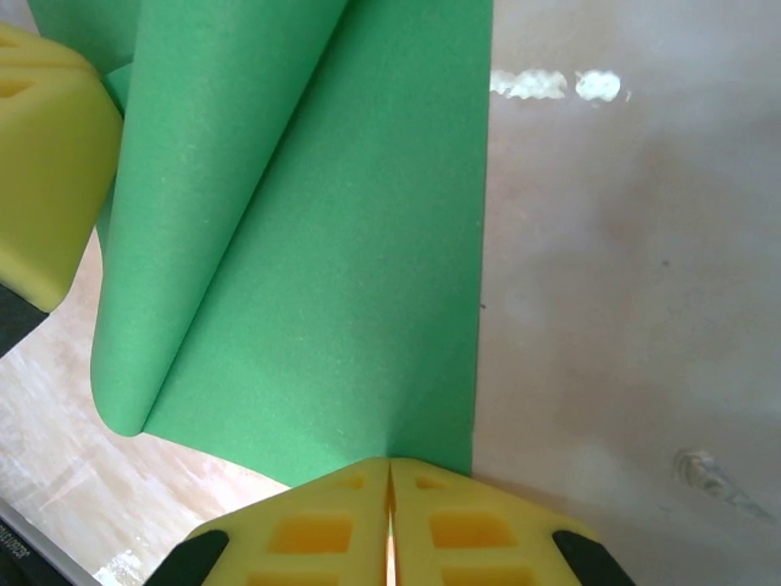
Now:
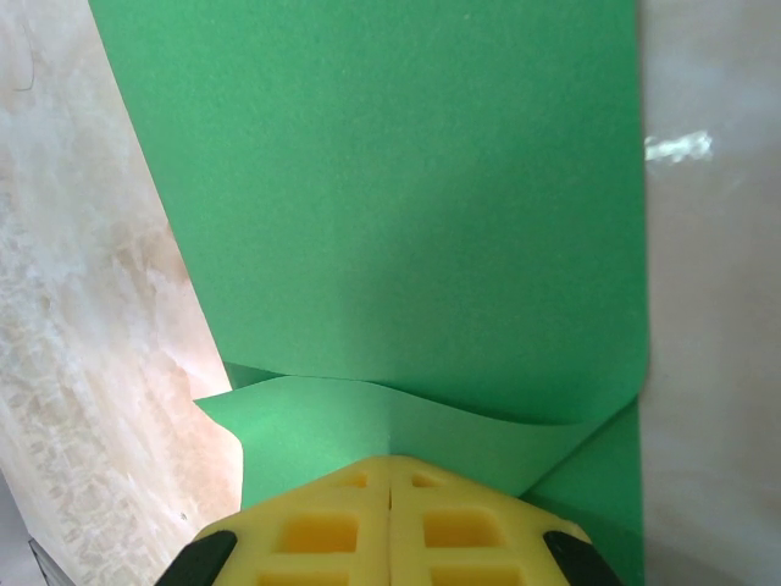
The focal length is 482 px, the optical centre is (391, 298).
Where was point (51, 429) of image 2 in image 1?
out of view
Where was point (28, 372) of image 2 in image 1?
out of view
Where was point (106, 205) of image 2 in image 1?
out of view
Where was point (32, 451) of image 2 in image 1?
out of view
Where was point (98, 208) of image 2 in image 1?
out of view
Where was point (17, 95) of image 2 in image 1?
out of view
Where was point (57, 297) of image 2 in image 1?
out of view
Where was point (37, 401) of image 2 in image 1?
out of view
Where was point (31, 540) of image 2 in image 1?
out of view
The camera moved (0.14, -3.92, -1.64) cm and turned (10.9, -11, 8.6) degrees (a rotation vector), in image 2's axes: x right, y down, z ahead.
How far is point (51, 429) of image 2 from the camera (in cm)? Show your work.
In image 1: out of view, so can't triangulate
Depth ~ 26.9 cm
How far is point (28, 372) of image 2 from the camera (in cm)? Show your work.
In image 1: out of view, so can't triangulate
Depth ~ 26.1 cm
